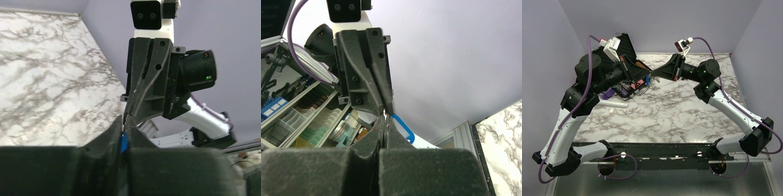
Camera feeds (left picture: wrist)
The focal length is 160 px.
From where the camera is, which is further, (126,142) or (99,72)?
(99,72)

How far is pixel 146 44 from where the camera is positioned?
21.0 cm

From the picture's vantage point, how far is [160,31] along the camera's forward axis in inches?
9.02

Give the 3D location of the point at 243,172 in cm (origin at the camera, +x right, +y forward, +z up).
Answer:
(45.7, 64.4, -29.6)

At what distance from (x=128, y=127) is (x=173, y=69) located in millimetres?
147

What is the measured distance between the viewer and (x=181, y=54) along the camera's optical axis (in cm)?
22.1

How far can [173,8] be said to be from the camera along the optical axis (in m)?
0.21

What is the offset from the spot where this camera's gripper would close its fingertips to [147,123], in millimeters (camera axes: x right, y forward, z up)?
(99, 790, -122)

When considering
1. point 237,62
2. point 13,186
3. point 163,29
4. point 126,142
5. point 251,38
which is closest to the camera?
point 13,186

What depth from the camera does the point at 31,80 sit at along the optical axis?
581mm

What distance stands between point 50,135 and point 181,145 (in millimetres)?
452

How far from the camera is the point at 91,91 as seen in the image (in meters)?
0.75

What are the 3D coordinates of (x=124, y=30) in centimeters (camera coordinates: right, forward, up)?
(-3.7, 84.7, 37.0)

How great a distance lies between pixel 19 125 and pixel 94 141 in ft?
1.74

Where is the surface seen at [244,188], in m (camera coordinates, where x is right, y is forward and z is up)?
(0.440, 0.617, -0.343)

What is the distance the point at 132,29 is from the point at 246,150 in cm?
78.9

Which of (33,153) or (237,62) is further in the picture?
(237,62)

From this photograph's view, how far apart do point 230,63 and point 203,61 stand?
1.597 ft

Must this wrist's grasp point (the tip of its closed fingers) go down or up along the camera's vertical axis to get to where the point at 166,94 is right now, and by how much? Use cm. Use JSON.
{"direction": "up", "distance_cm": 2.6}

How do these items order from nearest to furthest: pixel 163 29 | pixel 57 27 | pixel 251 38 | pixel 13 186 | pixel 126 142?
pixel 13 186 → pixel 126 142 → pixel 163 29 → pixel 251 38 → pixel 57 27

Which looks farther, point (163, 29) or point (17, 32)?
point (17, 32)

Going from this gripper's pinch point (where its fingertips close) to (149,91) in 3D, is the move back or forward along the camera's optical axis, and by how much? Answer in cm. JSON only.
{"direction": "forward", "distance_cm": 4.6}

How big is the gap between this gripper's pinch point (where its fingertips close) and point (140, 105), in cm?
2.6

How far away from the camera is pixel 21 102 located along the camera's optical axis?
530mm

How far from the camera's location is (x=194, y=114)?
14.84 inches

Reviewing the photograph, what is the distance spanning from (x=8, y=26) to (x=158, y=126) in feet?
2.78

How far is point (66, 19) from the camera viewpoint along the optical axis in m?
0.84
